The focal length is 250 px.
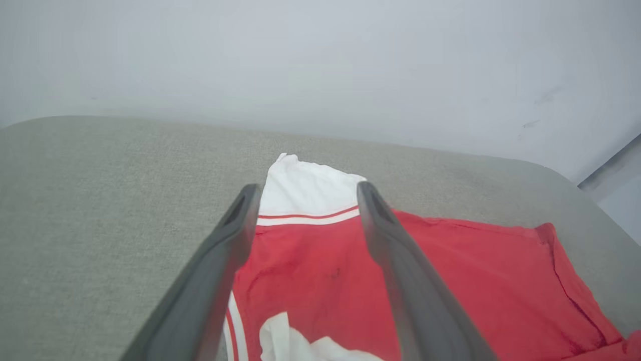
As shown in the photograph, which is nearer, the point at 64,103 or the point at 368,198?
the point at 368,198

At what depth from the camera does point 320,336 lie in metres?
0.202

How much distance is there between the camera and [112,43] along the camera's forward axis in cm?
45.1

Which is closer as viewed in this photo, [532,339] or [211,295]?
[211,295]

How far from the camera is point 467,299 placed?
0.829ft

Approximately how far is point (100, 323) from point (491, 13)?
0.749 metres

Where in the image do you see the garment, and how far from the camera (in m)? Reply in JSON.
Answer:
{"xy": [320, 271], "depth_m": 0.240}

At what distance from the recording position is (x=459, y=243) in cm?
30.8

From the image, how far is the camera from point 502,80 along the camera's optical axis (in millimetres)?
593

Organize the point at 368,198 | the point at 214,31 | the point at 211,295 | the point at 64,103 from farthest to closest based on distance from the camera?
1. the point at 64,103
2. the point at 214,31
3. the point at 368,198
4. the point at 211,295

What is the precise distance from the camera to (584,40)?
0.541 metres

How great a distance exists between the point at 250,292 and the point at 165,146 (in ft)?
0.827

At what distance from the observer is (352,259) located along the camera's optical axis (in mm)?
258

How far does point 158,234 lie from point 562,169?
1.214m

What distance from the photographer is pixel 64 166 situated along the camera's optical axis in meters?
0.286

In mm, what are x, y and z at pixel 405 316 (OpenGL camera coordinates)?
(22, -36, -61)

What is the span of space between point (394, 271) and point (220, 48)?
537 mm

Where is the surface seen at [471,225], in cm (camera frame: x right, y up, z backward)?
(21.0, -7.3, -33.5)
